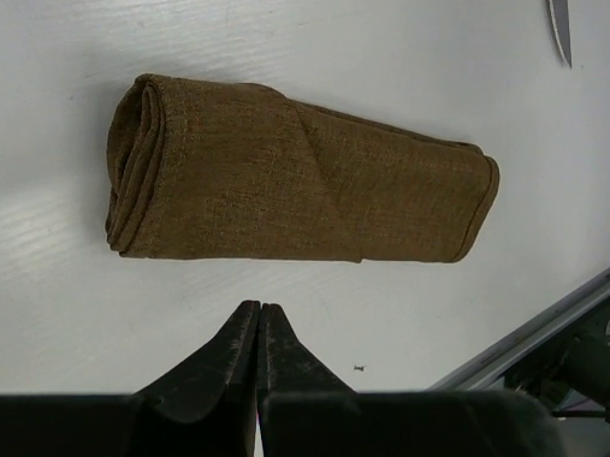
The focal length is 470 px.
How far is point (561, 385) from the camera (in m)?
0.53
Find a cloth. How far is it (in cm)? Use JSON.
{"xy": [225, 170], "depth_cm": 21.9}
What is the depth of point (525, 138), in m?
0.36
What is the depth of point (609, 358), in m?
0.49
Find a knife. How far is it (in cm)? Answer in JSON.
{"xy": [560, 19], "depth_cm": 33.2}
